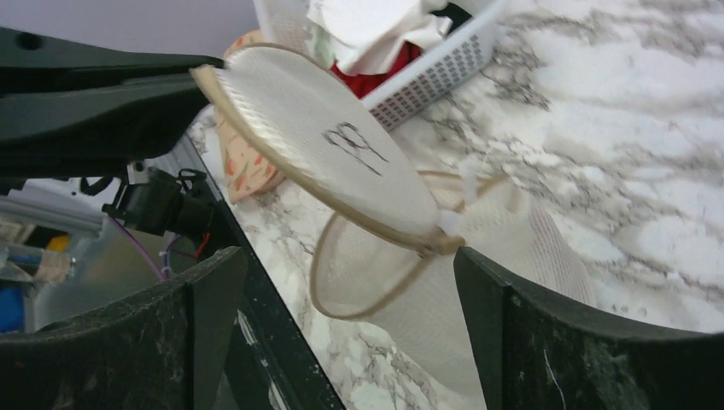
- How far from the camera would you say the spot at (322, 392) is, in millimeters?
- roughly 414mm
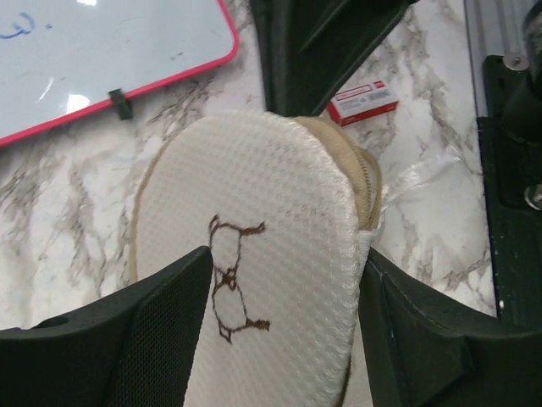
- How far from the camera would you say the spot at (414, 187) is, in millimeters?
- roughly 360mm
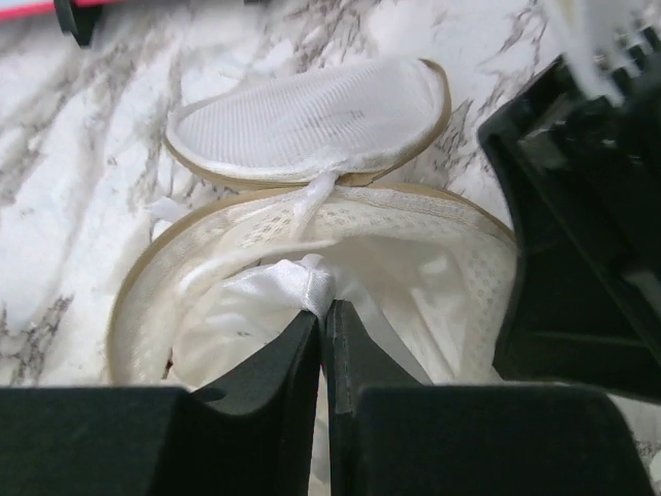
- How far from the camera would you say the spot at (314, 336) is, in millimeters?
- roughly 113mm
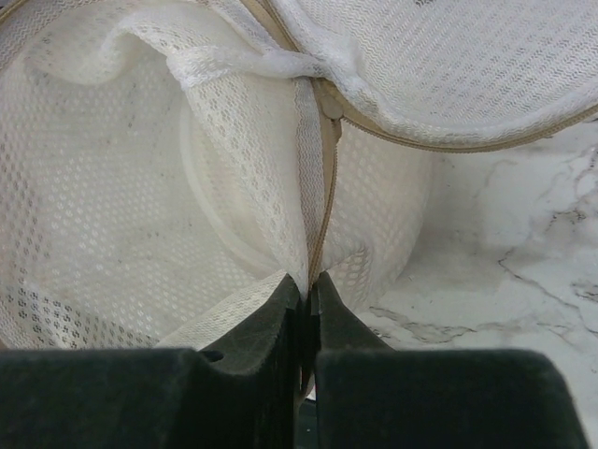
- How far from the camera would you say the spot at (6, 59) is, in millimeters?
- roughly 146mm
